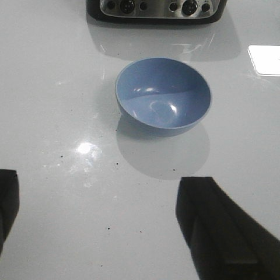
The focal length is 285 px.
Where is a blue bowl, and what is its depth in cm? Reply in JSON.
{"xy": [163, 95], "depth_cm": 46.0}
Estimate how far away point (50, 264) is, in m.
0.322
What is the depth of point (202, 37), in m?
0.563
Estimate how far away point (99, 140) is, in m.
0.419
